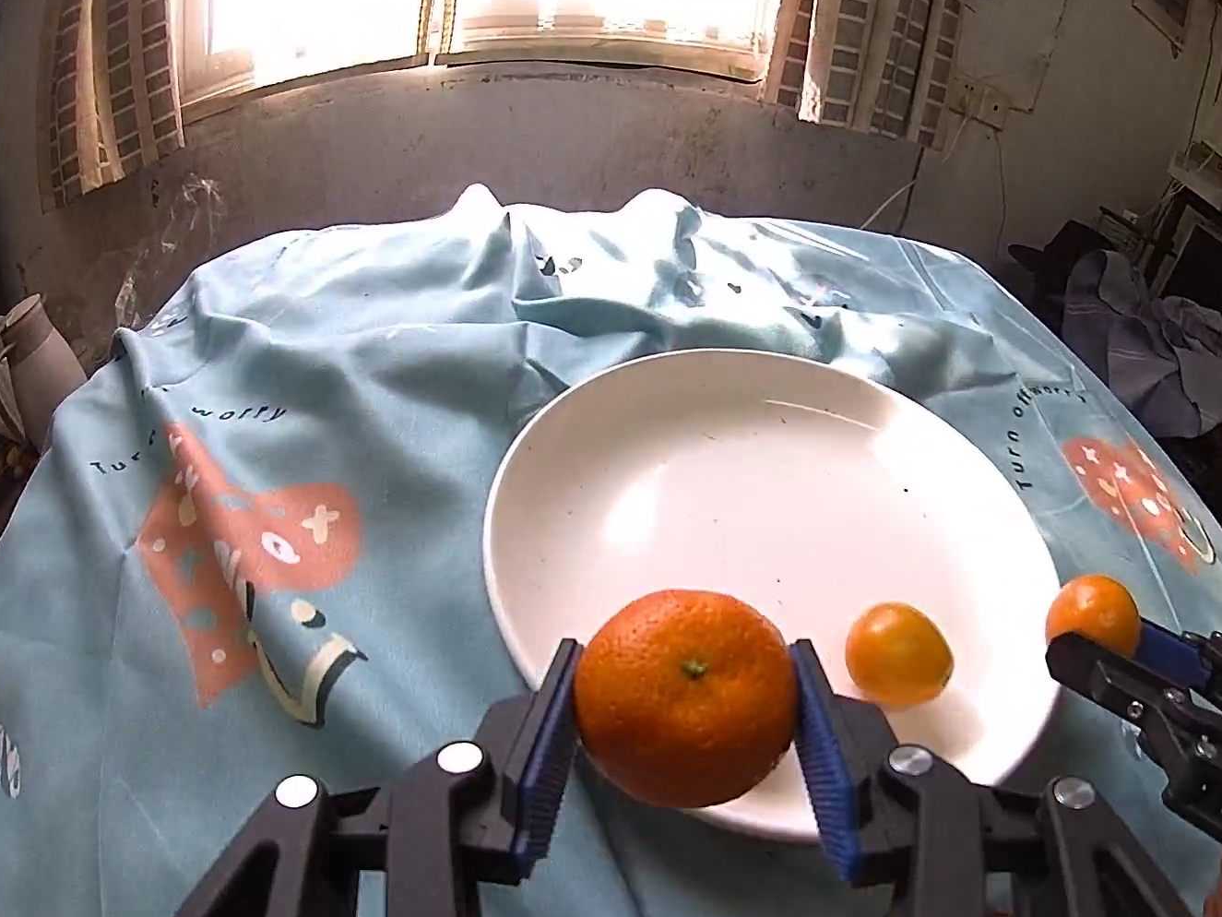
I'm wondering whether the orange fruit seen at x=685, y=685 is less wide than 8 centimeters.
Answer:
yes
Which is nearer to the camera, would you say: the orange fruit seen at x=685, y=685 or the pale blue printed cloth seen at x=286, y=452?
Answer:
the orange fruit
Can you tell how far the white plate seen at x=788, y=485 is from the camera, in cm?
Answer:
roughly 27.8 centimeters
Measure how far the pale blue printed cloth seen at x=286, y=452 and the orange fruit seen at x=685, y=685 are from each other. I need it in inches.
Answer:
roughly 9.3 inches
